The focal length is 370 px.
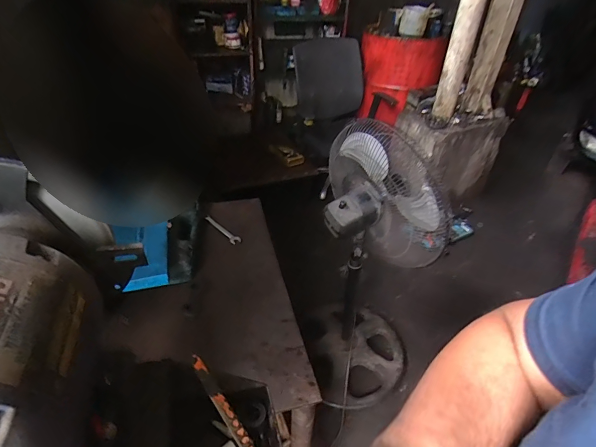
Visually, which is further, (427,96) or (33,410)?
(427,96)

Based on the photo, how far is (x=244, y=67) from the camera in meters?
2.579

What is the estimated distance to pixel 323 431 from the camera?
132.9 cm

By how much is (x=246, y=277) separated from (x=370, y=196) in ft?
1.489

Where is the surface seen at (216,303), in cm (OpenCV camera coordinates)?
(-17.2, 16.9, 77.3)

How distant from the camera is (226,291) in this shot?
811 millimetres

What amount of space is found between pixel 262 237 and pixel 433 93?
2008 mm

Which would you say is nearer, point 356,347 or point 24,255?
point 24,255

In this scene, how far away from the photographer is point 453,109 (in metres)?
2.193

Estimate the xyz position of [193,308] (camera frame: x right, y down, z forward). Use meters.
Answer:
(-0.215, 0.176, 0.757)

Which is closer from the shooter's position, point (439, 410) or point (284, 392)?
point (439, 410)

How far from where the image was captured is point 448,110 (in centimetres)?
219.9

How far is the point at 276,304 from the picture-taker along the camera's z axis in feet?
2.555

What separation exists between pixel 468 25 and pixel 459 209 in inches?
50.99

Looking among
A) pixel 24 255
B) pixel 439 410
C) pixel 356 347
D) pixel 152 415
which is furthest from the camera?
pixel 356 347

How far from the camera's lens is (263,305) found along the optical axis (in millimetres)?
773

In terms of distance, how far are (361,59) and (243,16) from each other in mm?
858

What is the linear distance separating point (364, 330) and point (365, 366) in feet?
0.526

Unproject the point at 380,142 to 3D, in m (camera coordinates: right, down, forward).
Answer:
(0.245, -0.240, 1.086)

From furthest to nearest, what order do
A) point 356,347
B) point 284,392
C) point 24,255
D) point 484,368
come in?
1. point 356,347
2. point 284,392
3. point 484,368
4. point 24,255

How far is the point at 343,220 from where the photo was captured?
3.420ft

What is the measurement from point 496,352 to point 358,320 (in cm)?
136.9

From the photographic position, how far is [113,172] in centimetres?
206.6
